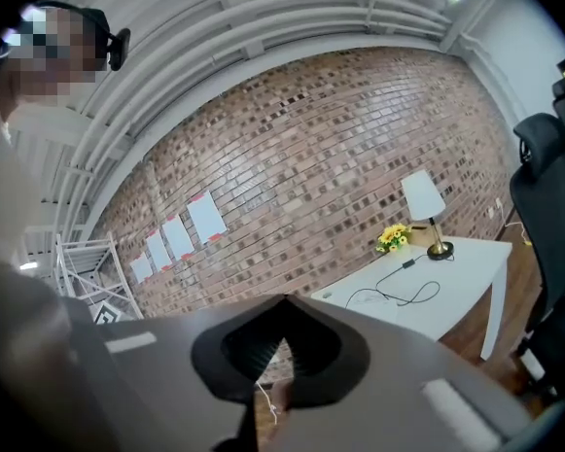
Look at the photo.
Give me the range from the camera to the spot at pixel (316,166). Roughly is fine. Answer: It's roughly 81 cm from the lens.
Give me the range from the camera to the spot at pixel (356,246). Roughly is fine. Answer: It's roughly 80 cm from the lens.
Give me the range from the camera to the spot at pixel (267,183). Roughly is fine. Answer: It's roughly 85 cm from the lens.
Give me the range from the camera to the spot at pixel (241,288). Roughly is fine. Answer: It's roughly 90 cm from the lens.
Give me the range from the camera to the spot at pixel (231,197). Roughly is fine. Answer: It's roughly 88 cm from the lens.
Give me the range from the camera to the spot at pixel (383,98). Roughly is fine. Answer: It's roughly 72 cm from the lens.
